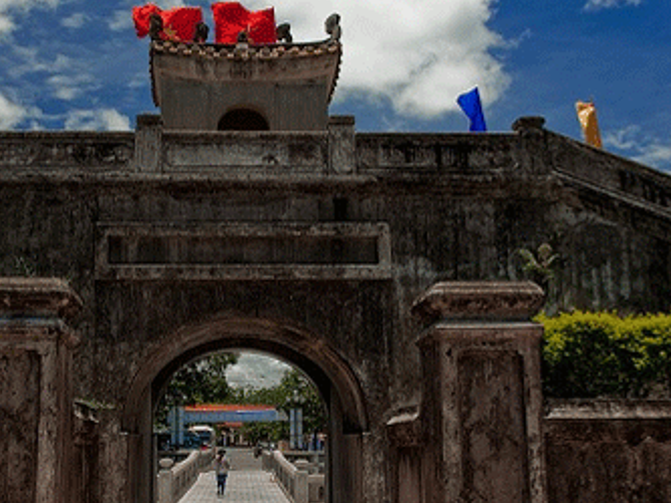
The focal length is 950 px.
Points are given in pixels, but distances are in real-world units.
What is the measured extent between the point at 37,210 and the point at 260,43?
7.15 meters

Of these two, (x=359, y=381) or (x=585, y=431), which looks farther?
(x=359, y=381)

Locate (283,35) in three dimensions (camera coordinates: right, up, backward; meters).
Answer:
(-1.02, 4.22, -18.27)

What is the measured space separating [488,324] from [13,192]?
7429 millimetres

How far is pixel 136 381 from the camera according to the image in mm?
12964

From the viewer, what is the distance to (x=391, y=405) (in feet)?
43.7

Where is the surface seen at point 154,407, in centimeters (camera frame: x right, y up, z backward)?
(-328, -282, -1698)

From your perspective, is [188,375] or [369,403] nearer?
[369,403]

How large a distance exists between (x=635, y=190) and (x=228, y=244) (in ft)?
20.0

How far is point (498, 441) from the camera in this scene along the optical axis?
31.0ft

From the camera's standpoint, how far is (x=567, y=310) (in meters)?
14.2

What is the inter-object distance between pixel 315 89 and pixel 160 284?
20.3 feet

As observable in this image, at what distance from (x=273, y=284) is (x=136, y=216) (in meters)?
2.23

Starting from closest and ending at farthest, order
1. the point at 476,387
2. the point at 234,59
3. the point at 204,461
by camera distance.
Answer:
the point at 476,387
the point at 234,59
the point at 204,461

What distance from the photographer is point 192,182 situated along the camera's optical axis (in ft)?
44.4

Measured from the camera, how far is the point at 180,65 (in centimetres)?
1703

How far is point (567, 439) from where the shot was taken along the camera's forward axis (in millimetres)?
9614

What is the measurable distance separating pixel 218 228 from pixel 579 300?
5.34 meters

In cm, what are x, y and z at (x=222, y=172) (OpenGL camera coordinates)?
(-165, 116, -1369)

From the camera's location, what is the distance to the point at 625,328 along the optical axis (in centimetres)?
1176

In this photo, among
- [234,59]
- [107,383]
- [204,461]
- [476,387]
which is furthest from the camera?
[204,461]

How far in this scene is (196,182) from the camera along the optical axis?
13.5 meters
